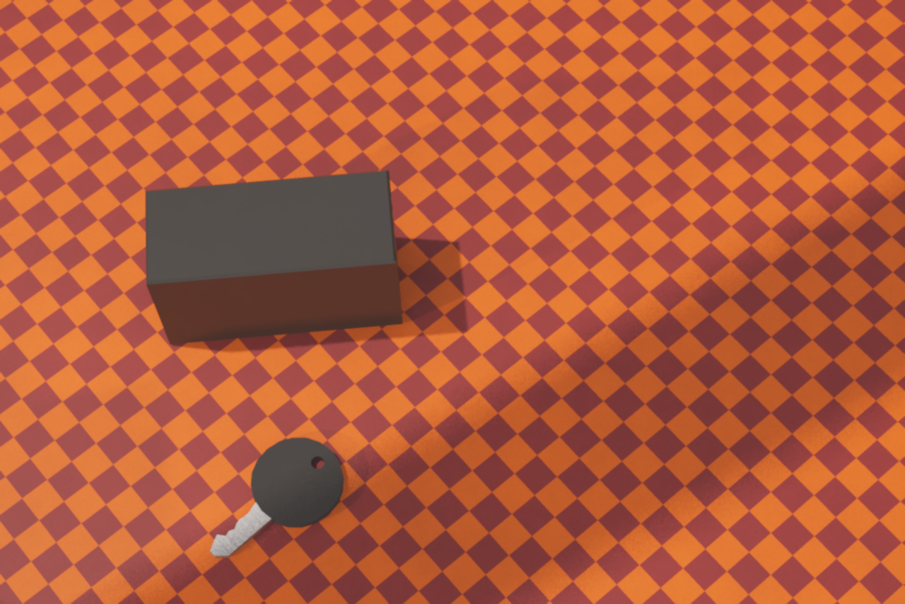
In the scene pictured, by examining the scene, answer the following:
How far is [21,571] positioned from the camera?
1.614 ft

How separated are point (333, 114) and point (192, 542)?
0.493ft

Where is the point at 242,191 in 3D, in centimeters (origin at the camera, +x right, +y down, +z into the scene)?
(-6.1, -3.2, 49.7)

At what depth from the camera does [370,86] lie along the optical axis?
56.3 centimetres

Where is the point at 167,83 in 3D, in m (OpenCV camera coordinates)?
(-0.094, -0.073, 0.564)

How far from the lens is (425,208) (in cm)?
54.2

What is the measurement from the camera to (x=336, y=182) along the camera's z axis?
1.633 feet

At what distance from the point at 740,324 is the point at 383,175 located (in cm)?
12.0

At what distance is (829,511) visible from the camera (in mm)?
496

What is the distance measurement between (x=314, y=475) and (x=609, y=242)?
4.69 inches

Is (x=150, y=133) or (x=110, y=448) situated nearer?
(x=110, y=448)

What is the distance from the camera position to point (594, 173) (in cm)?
54.7

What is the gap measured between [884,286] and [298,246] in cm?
18.3

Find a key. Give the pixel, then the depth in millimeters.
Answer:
[287,491], 498 millimeters

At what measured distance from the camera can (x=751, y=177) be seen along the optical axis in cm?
54.5

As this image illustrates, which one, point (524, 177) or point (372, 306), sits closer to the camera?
point (372, 306)

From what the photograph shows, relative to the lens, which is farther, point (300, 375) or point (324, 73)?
point (324, 73)

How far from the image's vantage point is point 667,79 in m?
0.562
